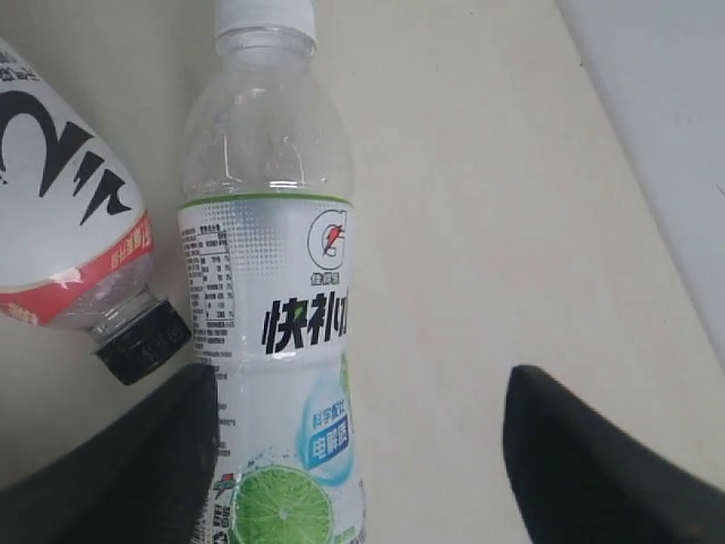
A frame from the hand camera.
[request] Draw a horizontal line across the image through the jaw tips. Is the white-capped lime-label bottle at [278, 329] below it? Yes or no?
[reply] no
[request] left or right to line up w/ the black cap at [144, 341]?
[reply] left
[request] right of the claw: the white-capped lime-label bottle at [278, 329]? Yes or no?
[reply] no
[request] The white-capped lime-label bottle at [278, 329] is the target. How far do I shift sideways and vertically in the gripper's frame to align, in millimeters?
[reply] left by 30 millimeters; down by 20 millimeters
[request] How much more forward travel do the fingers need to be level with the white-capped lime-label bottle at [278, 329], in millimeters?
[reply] 72 millimeters
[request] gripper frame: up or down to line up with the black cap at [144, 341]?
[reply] down
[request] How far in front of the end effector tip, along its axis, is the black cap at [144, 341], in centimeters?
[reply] 7.5 centimeters
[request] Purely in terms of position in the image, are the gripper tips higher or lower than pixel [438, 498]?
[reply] higher
